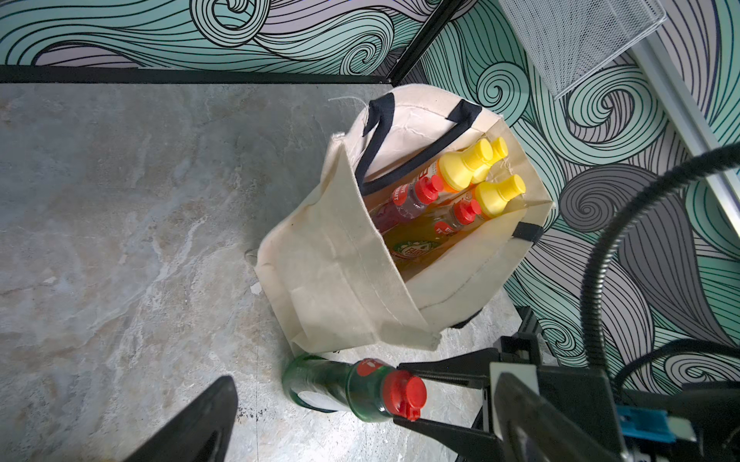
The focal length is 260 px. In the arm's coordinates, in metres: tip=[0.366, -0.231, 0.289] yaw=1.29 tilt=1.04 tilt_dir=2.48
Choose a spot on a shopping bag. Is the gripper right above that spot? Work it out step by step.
Shopping bag: at (343, 299)
Going straight down, the gripper lands at: (240, 375)
Offset right in the picture ≈ 0.048 m
Offset up in the picture ≈ 0.058 m
Picture right, in the arm's axes = (cos(yaw), sin(yaw)) = (cos(1.29), sin(1.29)) = (0.277, 0.961)
Picture up, in the arm's axes = (-sin(yaw), cos(yaw)) = (-0.961, 0.277)
Move = offset right · picture right + offset up · picture up = 0.048 · (0.277, 0.961) + 0.058 · (-0.961, 0.277) = (-0.042, 0.062) m
Goal = tip + move = (0.366, -0.231) + (-0.042, 0.062) = (0.324, -0.169) m
Distance to move = √((-0.042)² + 0.062²) = 0.075 m
Lined up (within 0.02 m)? 0.075 ≥ 0.02, so no
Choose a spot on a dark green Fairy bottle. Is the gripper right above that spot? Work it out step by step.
Dark green Fairy bottle: at (366, 387)
Going straight down, the gripper lands at: (240, 375)
Offset right in the picture ≈ 0.080 m
Offset up in the picture ≈ -0.008 m
Picture right, in the arm's axes = (cos(yaw), sin(yaw)) = (cos(1.29), sin(1.29)) = (0.277, 0.961)
Picture up, in the arm's axes = (-sin(yaw), cos(yaw)) = (-0.961, 0.277)
Move = offset right · picture right + offset up · picture up = 0.080 · (0.277, 0.961) + (-0.008) · (-0.961, 0.277) = (0.030, 0.075) m
Goal = tip + move = (0.366, -0.231) + (0.030, 0.075) = (0.396, -0.156) m
Distance to move = √(0.030² + 0.075²) = 0.081 m
Lined up (within 0.02 m)? 0.081 ≥ 0.02, so no
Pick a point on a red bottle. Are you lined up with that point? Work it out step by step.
Red bottle: at (414, 195)
Going straight down, the gripper lands at: (240, 375)
Offset right in the picture ≈ 0.135 m
Offset up in the picture ≈ 0.187 m
Picture right, in the arm's axes = (cos(yaw), sin(yaw)) = (cos(1.29), sin(1.29)) = (0.277, 0.961)
Picture up, in the arm's axes = (-sin(yaw), cos(yaw)) = (-0.961, 0.277)
Move = offset right · picture right + offset up · picture up = 0.135 · (0.277, 0.961) + 0.187 · (-0.961, 0.277) = (-0.142, 0.182) m
Goal = tip + move = (0.366, -0.231) + (-0.142, 0.182) = (0.224, -0.049) m
Distance to move = √((-0.142)² + 0.182²) = 0.231 m
Lined up (within 0.02 m)? 0.231 ≥ 0.02, so no
